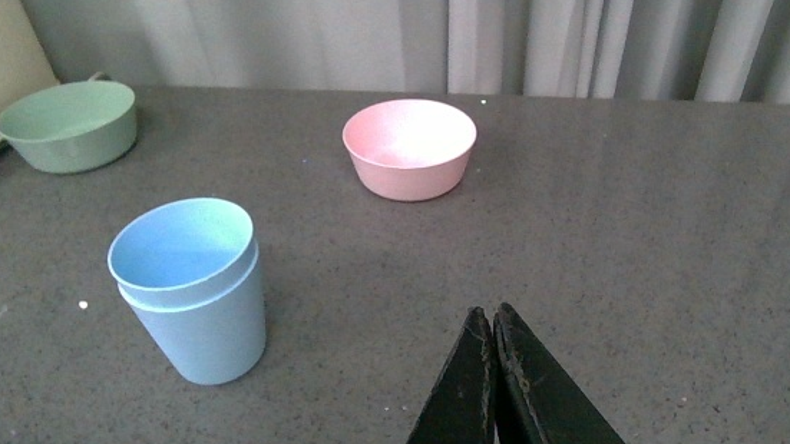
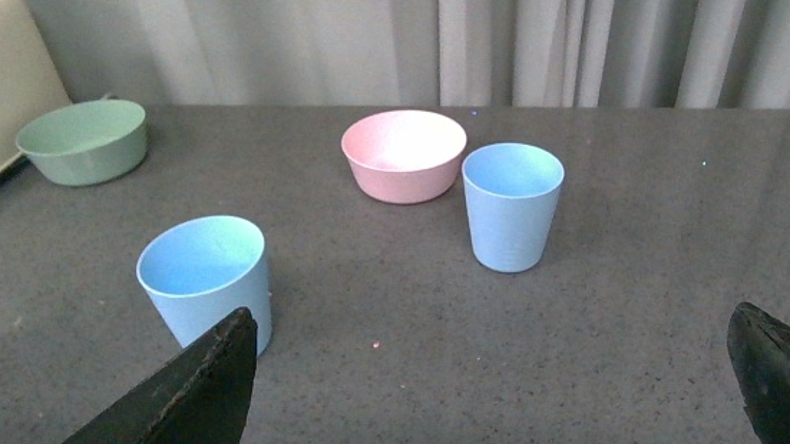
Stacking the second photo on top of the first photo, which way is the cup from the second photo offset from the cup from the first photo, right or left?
Right
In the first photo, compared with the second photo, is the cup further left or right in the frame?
Left
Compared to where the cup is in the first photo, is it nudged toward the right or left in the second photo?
Right
